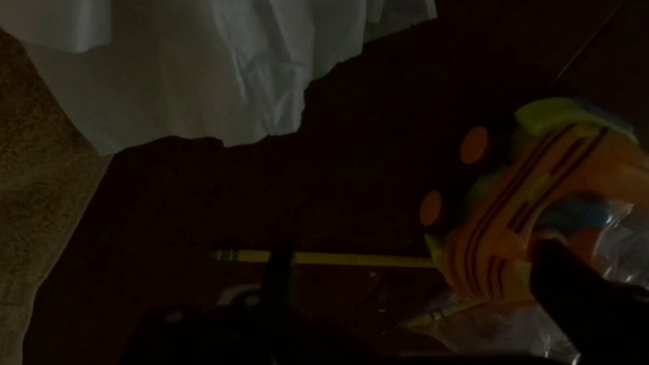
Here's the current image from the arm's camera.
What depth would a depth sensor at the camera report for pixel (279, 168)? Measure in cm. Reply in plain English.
That's 23.6 centimetres.
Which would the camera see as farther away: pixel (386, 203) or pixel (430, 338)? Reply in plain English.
Pixel (430, 338) is further.
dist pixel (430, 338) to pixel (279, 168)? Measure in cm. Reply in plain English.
It comes to 19.6 centimetres.
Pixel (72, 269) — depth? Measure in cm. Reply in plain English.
25.5 centimetres or so.
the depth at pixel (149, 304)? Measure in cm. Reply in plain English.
The camera is 27.9 centimetres from pixel (149, 304).
